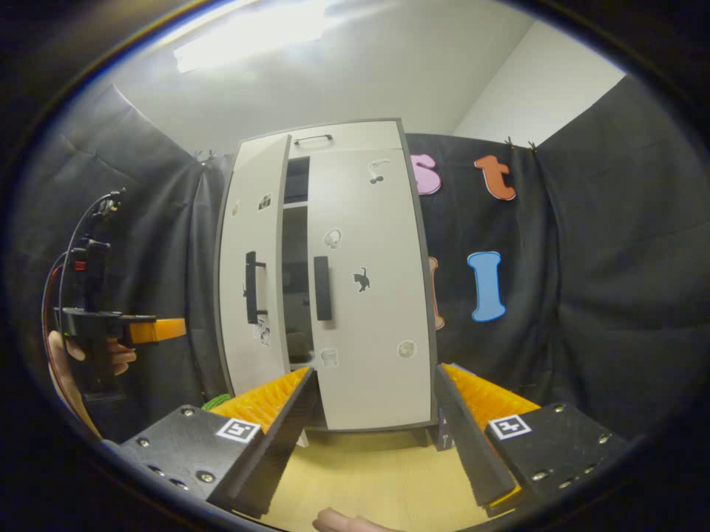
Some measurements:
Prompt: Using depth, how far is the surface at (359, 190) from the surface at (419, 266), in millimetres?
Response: 252 mm or so.

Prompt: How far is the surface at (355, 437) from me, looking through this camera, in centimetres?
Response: I'd say 54 cm.

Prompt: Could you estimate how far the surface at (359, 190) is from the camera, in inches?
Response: Its depth is about 22 in.

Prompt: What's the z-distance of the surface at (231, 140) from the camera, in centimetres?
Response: 183 cm from the camera.

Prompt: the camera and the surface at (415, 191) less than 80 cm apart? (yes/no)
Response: Yes.

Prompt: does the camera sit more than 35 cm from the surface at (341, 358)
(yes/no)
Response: Yes.

